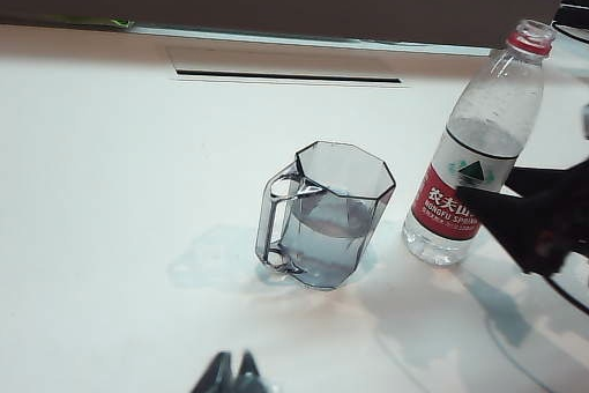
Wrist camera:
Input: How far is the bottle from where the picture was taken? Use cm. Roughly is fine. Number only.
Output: 41
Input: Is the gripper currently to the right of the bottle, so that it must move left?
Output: Nope.
